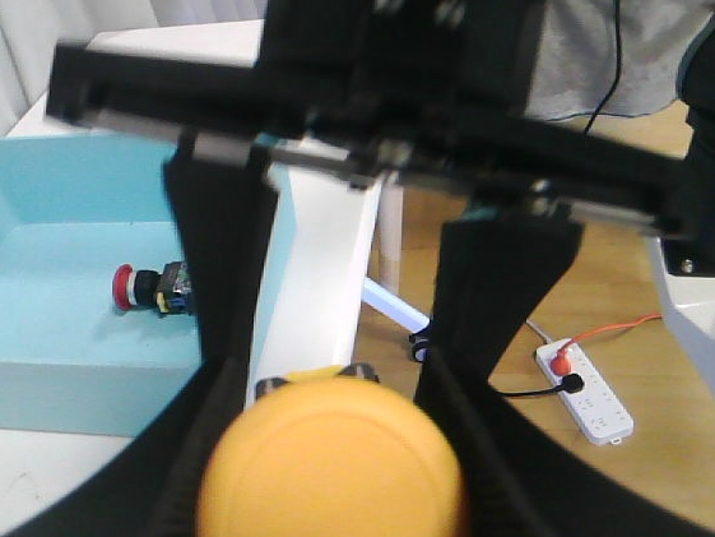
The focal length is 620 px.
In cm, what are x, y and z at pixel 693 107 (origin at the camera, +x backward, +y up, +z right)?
(-40.2, 10.2, 21.4)

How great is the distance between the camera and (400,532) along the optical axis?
3.16 inches

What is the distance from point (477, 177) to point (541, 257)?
23 mm

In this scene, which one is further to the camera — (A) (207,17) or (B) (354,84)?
(A) (207,17)

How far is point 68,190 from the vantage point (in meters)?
0.593

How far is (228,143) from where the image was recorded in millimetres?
140

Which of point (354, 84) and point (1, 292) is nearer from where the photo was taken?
point (354, 84)

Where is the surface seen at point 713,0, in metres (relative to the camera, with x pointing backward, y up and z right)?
(-0.080, 0.034, 0.046)

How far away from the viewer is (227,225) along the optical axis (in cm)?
14.0

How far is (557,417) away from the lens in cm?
124.1

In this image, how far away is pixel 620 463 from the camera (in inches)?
46.17

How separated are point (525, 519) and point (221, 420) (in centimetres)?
5.2

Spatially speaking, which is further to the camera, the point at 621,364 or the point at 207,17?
the point at 621,364

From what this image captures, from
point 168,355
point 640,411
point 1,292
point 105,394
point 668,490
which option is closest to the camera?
point 105,394

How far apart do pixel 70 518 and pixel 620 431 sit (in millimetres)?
1245

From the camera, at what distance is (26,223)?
0.621 meters

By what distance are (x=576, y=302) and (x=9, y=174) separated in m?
1.198

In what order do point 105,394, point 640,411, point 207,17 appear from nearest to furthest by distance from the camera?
point 105,394 < point 207,17 < point 640,411

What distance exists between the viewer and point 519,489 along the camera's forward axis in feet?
0.235

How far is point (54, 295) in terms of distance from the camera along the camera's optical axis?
54.6 cm

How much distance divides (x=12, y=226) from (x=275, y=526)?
2.082 feet

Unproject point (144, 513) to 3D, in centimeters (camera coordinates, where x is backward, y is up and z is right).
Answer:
(-6.6, -2.5, -2.2)

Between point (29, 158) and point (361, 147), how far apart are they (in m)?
0.528
